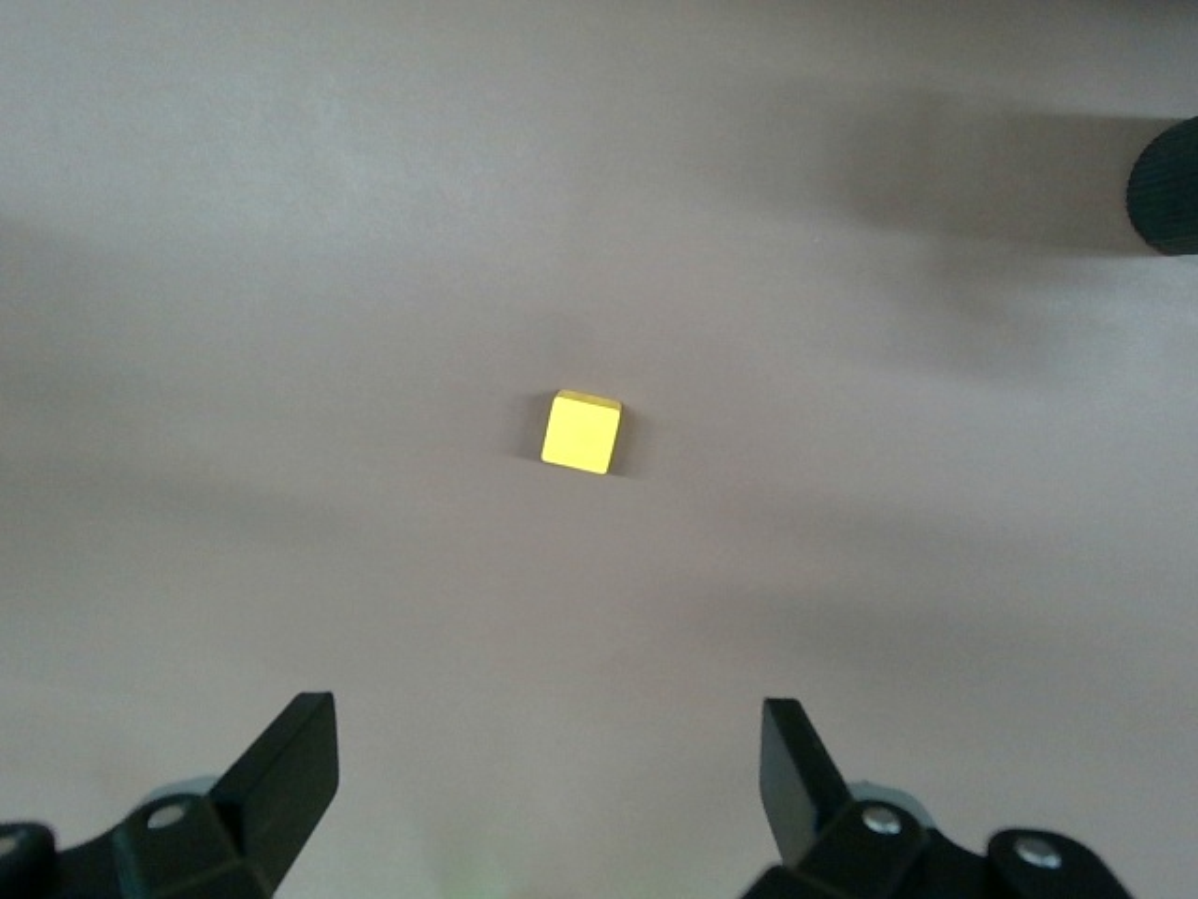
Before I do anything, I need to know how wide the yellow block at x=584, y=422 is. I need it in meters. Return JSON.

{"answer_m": 0.049}

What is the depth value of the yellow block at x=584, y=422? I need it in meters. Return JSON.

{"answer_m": 0.525}

